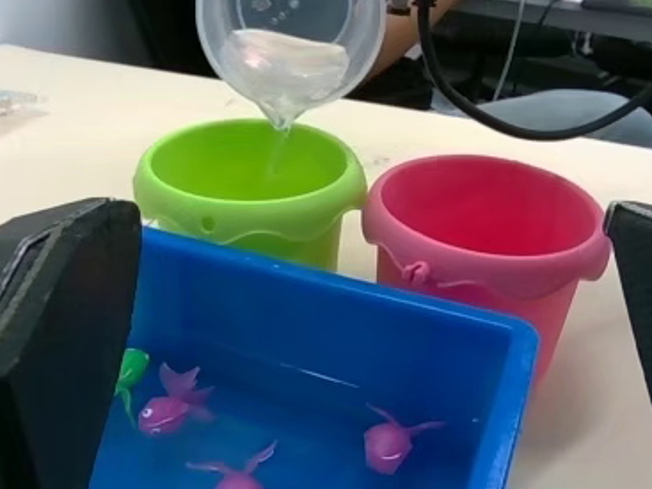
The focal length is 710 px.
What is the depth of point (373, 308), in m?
0.275
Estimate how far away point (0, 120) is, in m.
0.619
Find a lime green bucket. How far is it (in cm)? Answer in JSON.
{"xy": [240, 184], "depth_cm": 37.9}
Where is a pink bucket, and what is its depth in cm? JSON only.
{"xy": [482, 232], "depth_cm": 35.9}
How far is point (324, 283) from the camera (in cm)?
28.1
